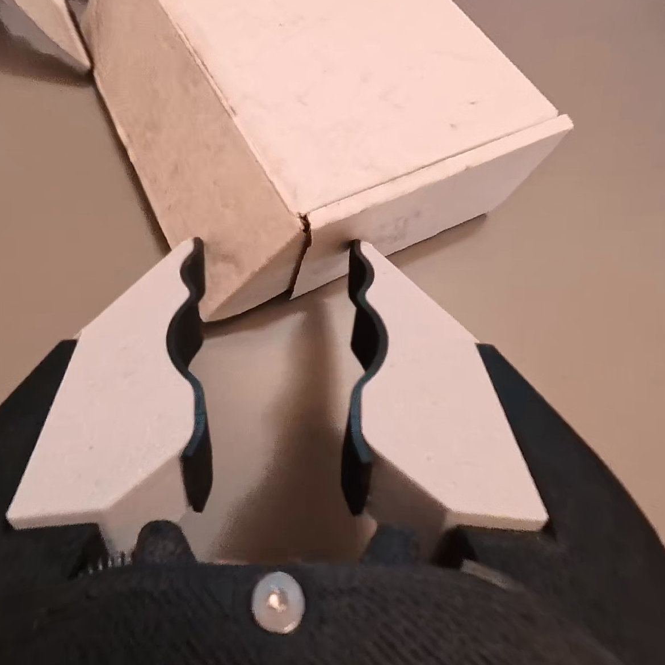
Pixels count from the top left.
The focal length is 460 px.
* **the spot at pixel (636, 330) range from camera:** 207 millimeters.
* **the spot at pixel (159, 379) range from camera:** 81 millimeters.
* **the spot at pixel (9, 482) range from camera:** 63 millimeters.
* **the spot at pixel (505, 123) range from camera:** 154 millimeters.
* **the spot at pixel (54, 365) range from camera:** 81 millimeters.
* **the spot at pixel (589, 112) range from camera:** 249 millimeters.
